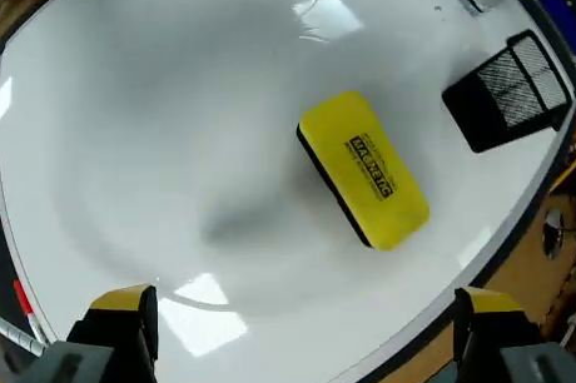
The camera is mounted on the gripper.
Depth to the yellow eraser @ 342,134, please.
173 millimetres
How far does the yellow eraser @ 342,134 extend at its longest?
107 millimetres
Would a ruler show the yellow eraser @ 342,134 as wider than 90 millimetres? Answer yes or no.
no
